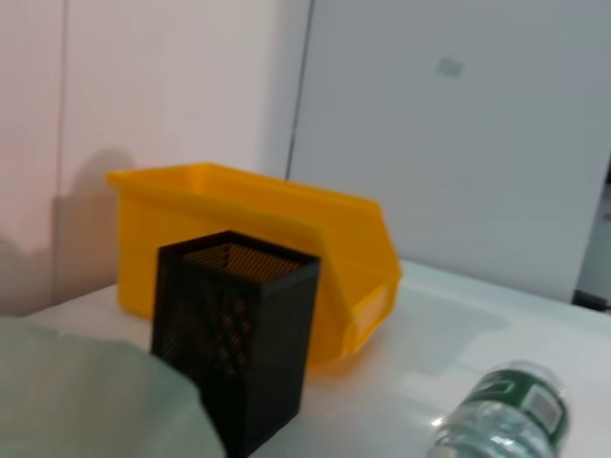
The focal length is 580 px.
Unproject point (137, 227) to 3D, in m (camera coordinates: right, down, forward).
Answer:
(-0.129, -0.003, 0.467)

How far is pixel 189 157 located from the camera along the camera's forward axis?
63.6 cm

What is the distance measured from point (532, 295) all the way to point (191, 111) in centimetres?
46.8

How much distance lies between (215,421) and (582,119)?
573mm

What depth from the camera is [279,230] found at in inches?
15.95

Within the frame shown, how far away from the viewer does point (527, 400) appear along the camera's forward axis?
32.8 centimetres

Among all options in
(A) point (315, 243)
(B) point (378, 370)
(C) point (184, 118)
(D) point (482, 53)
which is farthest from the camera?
(D) point (482, 53)

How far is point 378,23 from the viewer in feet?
2.50

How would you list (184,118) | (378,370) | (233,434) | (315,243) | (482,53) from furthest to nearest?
1. (482,53)
2. (184,118)
3. (378,370)
4. (315,243)
5. (233,434)

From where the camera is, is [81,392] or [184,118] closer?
[81,392]

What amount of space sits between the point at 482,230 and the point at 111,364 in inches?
21.48

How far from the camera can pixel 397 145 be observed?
0.78 m

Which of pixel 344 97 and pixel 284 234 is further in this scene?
pixel 344 97

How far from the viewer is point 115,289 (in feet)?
1.78

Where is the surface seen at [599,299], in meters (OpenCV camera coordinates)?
(1.161, 0.262, 2.275)

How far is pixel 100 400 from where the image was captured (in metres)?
0.33

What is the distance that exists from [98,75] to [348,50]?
38.5cm

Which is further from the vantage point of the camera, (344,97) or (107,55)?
(344,97)

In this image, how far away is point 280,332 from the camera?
0.33 m

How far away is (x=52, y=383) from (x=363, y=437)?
7.56 inches

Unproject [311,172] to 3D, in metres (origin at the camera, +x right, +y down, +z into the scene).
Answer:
(0.018, -0.085, 0.830)

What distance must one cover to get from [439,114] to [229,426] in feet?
1.77

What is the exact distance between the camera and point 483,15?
71.4 centimetres
